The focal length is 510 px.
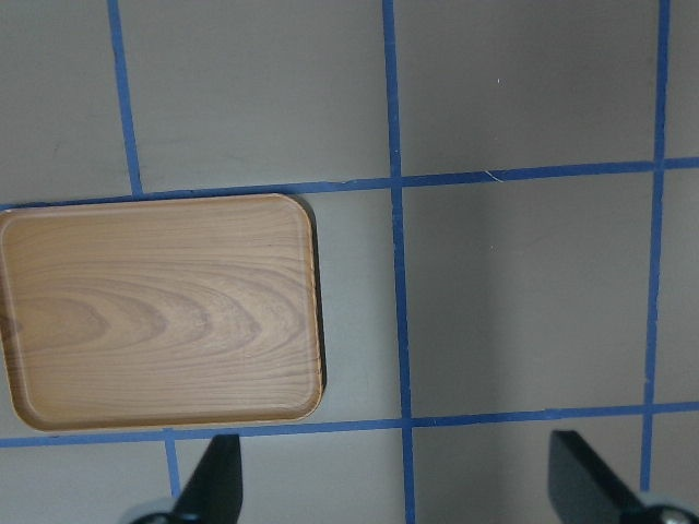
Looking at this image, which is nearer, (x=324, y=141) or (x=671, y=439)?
(x=324, y=141)

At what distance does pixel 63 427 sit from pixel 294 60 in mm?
431

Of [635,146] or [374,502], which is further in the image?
[374,502]

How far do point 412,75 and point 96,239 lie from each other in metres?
0.334

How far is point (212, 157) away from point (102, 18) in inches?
6.08

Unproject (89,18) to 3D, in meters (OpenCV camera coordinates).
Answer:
(-0.237, -0.218, 0.450)

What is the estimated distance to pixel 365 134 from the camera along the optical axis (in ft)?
1.527

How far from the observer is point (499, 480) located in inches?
20.61

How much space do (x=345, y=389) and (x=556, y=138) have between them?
1.028 feet

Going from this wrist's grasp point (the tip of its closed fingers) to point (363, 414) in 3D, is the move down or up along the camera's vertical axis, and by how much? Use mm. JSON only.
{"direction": "down", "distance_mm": 97}

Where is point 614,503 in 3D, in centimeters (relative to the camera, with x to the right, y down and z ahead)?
(5.7, 5.4, 11.1)

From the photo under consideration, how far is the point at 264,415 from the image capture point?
20.16 inches

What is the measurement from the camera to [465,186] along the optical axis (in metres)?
0.472

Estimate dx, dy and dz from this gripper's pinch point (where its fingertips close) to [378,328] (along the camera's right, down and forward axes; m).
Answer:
(0.012, 0.007, 0.336)

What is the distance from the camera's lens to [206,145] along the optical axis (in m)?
0.468

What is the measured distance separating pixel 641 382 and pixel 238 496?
0.484 m

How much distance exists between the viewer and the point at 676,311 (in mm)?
491

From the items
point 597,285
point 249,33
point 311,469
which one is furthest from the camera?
point 311,469

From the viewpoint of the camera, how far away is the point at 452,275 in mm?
487

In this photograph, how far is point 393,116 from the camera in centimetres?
46.2

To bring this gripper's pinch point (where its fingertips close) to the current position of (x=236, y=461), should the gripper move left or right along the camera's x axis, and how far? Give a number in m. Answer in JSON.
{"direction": "left", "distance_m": 0.045}

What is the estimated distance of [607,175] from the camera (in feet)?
1.539

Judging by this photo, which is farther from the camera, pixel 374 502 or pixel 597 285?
pixel 374 502

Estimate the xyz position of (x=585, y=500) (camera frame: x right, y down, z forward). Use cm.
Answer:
(5.7, 5.9, 12.3)

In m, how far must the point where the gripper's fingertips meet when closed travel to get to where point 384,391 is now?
0.355

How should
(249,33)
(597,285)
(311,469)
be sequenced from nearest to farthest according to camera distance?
(249,33) → (597,285) → (311,469)

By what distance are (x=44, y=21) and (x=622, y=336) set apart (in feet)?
2.018
